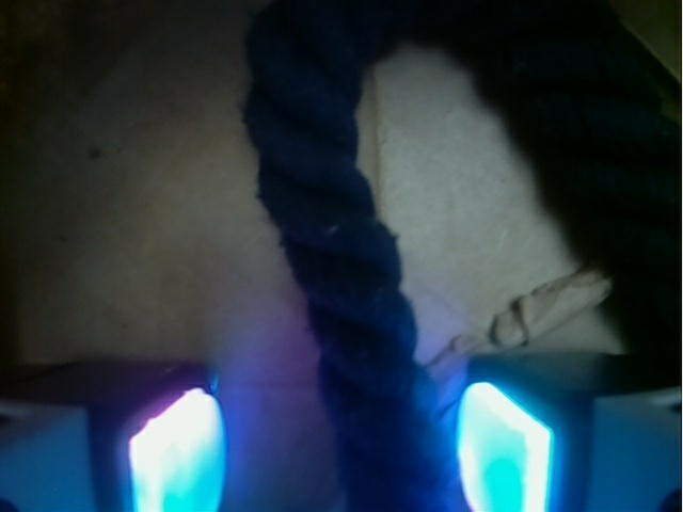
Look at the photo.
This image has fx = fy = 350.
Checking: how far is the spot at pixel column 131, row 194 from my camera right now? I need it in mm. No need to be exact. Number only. 101
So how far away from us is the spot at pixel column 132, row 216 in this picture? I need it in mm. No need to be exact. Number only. 101
